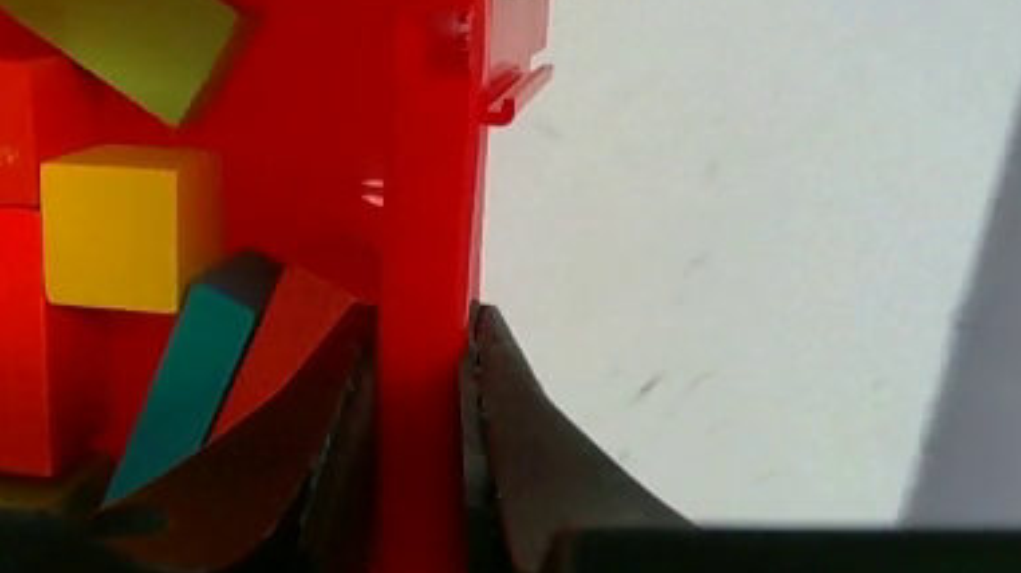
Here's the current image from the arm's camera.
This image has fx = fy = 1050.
Prompt: Give me the depth of the small yellow wooden cube at pixel (127, 212). [inches] Use a full sentence.
Response: The range from the camera to the small yellow wooden cube at pixel (127, 212) is 6.7 in.

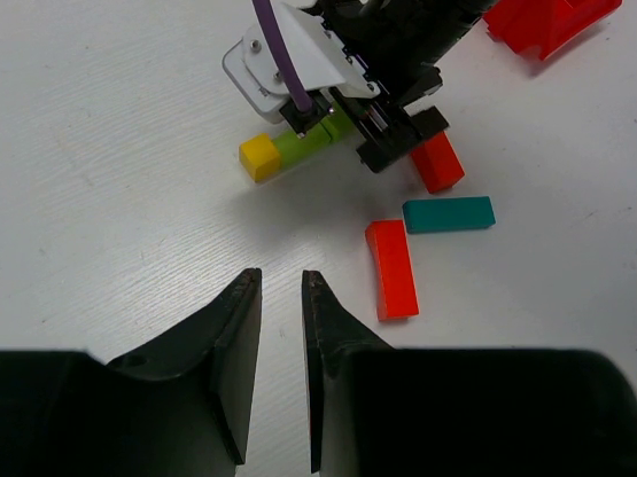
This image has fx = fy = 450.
Prompt: Give me the depth of the yellow cube at pixel (261, 158). [inches] Use a full sentence.
Response: The range from the camera to the yellow cube at pixel (261, 158) is 14.0 in.

